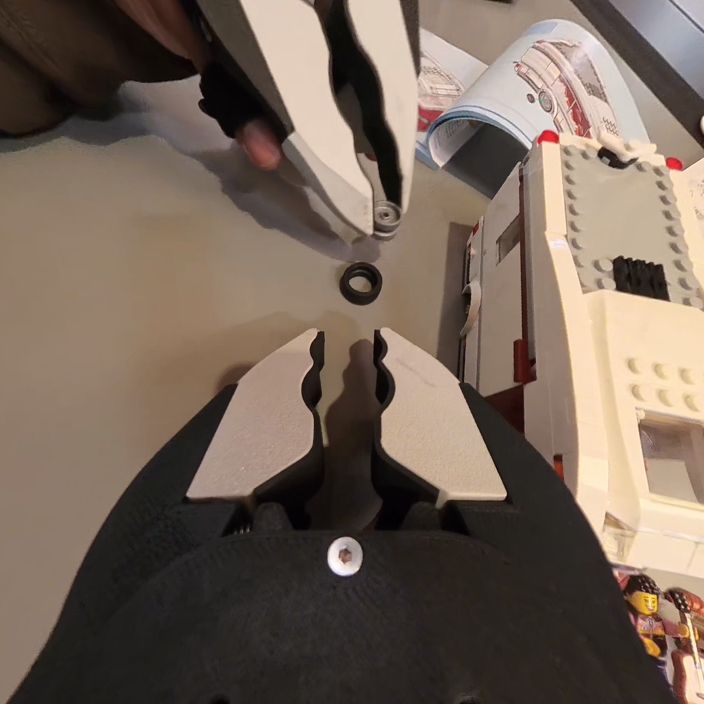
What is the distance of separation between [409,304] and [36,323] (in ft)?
0.670

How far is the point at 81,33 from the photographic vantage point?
14.3 centimetres

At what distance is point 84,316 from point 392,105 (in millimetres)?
188

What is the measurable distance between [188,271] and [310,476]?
15.4 centimetres

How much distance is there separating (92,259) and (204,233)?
0.063m

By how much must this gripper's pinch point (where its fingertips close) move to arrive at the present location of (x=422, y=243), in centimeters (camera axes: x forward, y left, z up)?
(5.2, -4.8, 6.4)

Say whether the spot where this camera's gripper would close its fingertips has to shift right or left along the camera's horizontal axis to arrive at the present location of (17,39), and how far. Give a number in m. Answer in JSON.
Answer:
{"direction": "left", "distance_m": 0.156}

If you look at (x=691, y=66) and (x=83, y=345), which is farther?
(x=691, y=66)

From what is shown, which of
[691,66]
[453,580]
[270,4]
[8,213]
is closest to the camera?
[453,580]

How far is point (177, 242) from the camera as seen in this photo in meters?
0.180

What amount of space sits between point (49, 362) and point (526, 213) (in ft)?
0.790

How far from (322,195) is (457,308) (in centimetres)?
10.2

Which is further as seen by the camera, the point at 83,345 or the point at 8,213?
the point at 8,213

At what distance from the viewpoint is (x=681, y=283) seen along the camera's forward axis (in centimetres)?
10.7

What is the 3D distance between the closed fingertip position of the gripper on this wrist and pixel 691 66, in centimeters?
45.5

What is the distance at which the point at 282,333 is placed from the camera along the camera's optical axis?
0.167 m

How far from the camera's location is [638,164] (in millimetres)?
126

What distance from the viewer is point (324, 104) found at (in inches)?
4.60

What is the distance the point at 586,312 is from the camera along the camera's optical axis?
95mm

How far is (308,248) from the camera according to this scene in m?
0.187

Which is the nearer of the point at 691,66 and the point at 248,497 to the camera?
the point at 248,497

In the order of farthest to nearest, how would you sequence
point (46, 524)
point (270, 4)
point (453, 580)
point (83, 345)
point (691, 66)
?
point (691, 66) > point (83, 345) > point (46, 524) > point (270, 4) > point (453, 580)

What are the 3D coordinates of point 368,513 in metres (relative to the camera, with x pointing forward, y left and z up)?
(0.142, -0.008, -0.078)

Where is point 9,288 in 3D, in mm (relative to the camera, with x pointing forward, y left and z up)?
(161, 186, 35)

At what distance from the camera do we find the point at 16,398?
0.144 metres

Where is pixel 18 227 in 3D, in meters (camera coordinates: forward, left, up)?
(0.173, 0.195, 0.073)

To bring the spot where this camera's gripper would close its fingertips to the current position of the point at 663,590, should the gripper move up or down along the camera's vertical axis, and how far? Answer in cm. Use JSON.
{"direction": "down", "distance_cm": 12.3}
